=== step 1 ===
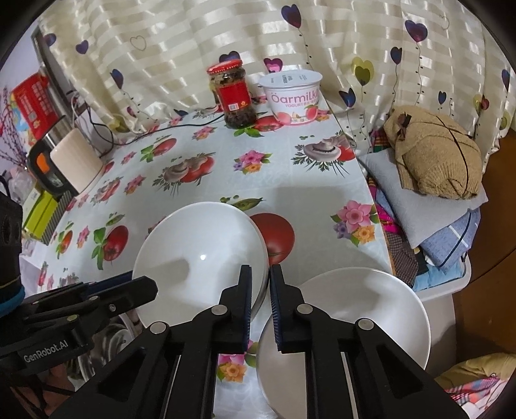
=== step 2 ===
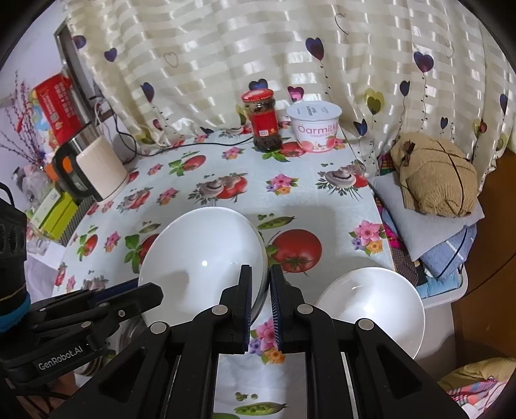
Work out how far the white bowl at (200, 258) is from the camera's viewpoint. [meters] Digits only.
0.178

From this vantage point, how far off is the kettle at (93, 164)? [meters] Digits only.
0.395

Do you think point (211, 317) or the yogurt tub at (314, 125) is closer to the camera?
point (211, 317)

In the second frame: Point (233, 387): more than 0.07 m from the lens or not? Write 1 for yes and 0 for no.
1

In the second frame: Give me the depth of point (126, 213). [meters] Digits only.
0.406

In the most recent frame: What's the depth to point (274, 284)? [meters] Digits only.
0.105

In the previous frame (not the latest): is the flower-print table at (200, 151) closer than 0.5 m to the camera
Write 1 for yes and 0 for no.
1

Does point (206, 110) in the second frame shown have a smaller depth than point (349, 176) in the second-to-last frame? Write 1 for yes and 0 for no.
0

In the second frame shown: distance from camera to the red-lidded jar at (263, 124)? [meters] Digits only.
0.372

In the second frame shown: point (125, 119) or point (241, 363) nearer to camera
point (241, 363)

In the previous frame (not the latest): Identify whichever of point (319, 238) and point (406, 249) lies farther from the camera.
point (406, 249)

